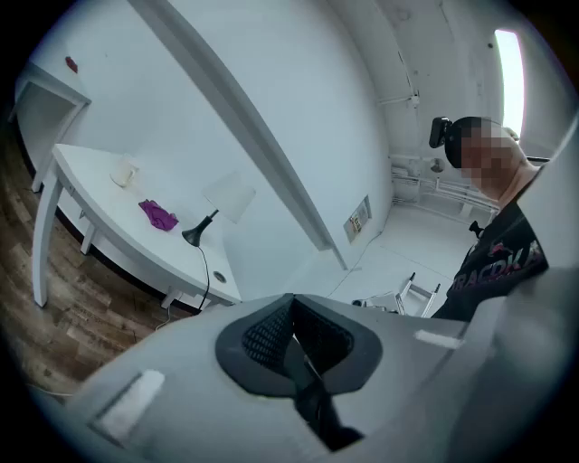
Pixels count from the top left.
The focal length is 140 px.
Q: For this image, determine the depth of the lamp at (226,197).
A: 50.7 cm.
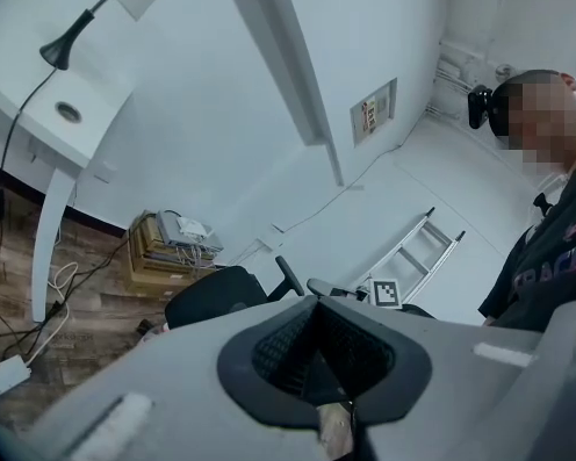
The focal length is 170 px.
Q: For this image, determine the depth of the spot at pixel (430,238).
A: 133.7 cm.
